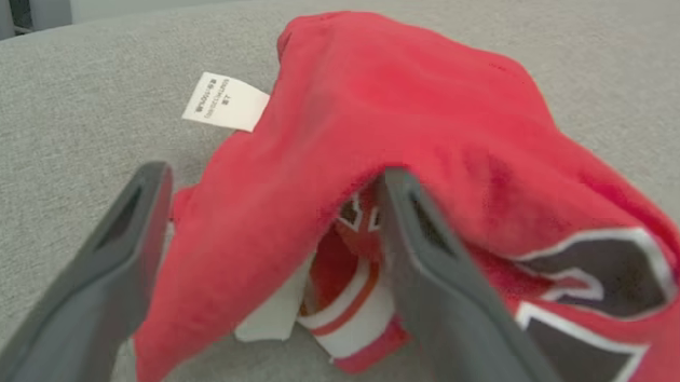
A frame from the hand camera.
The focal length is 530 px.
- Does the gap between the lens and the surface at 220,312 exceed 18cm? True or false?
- false
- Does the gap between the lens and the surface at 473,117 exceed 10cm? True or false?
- true
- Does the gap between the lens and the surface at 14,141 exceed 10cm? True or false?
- true
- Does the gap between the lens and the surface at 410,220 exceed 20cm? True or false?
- false
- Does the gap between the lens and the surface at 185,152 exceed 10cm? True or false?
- true
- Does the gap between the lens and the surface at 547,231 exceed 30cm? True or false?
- false
